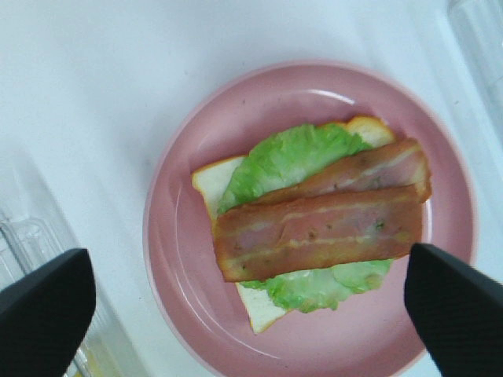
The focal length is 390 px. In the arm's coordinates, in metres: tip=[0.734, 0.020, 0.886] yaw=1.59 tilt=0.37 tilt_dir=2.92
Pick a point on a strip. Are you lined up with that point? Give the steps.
Strip: pixel (264, 241)
Where the gripper would land: (229, 223)
Error right in the picture ≈ 0.021 m
Error up in the picture ≈ -0.011 m
Picture right, in the arm's axes = (cos(yaw), sin(yaw)) = (cos(1.59), sin(1.59)) = (-0.019, 1.000)
Picture up, in the arm's axes = (-sin(yaw), cos(yaw)) = (-1.000, -0.019)
Move = error right · picture right + error up · picture up = 0.021 · (-0.019, 1.000) + (-0.011) · (-1.000, -0.019) = (0.011, 0.021) m
Target = tip + move = (0.734, 0.020) + (0.011, 0.021) = (0.745, 0.041) m
Length of the move = √(0.011² + 0.021²) = 0.024 m
Lined up (within 0.02 m)? 0.024 ≥ 0.02, so no
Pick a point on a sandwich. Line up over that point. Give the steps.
Sandwich: pixel (313, 214)
Where the gripper would land: (229, 223)
Error right in the picture ≈ 0.051 m
Error up in the picture ≈ 0.006 m
Picture right, in the arm's axes = (cos(yaw), sin(yaw)) = (cos(1.59), sin(1.59)) = (-0.019, 1.000)
Picture up, in the arm's axes = (-sin(yaw), cos(yaw)) = (-1.000, -0.019)
Move = error right · picture right + error up · picture up = 0.051 · (-0.019, 1.000) + 0.006 · (-1.000, -0.019) = (-0.007, 0.051) m
Target = tip + move = (0.734, 0.020) + (-0.007, 0.051) = (0.727, 0.071) m
Length of the move = √((-0.007)² + 0.051²) = 0.051 m
Lined up before moving (within 0.02 m)? 0.051 ≥ 0.02, so no
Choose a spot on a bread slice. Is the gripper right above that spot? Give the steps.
Bread slice: pixel (210, 180)
Where the gripper would land: (229, 223)
Error right in the picture ≈ -0.012 m
Error up in the picture ≈ 0.025 m
Picture right, in the arm's axes = (cos(yaw), sin(yaw)) = (cos(1.59), sin(1.59)) = (-0.019, 1.000)
Picture up, in the arm's axes = (-sin(yaw), cos(yaw)) = (-1.000, -0.019)
Move = error right · picture right + error up · picture up = -0.012 · (-0.019, 1.000) + 0.025 · (-1.000, -0.019) = (-0.025, -0.012) m
Target = tip + move = (0.734, 0.020) + (-0.025, -0.012) = (0.709, 0.008) m
Length of the move = √((-0.025)² + (-0.012)²) = 0.028 m
Lined up (within 0.02 m)? 0.028 ≥ 0.02, so no
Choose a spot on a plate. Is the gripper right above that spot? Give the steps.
Plate: pixel (367, 338)
Where the gripper would land: (229, 223)
Error right in the picture ≈ 0.096 m
Error up in the picture ≈ -0.082 m
Picture right, in the arm's axes = (cos(yaw), sin(yaw)) = (cos(1.59), sin(1.59)) = (-0.019, 1.000)
Picture up, in the arm's axes = (-sin(yaw), cos(yaw)) = (-1.000, -0.019)
Move = error right · picture right + error up · picture up = 0.096 · (-0.019, 1.000) + (-0.082) · (-1.000, -0.019) = (0.080, 0.098) m
Target = tip + move = (0.734, 0.020) + (0.080, 0.098) = (0.814, 0.118) m
Length of the move = √(0.080² + 0.098²) = 0.127 m
Lined up (within 0.02 m)? 0.127 ≥ 0.02, so no
